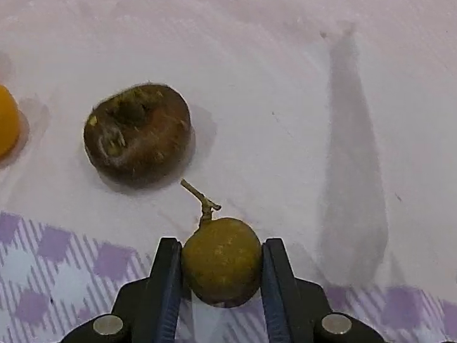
<question>Would you mind estimating how wide the brown fruit located at (x=139, y=130) is? Tell me briefly.</question>
<answer>Close to 4.1cm.</answer>
<question>Quick one: depth of the brown fruit located at (x=139, y=130)? Tell me briefly.</question>
<answer>Depth: 13.7cm.</answer>
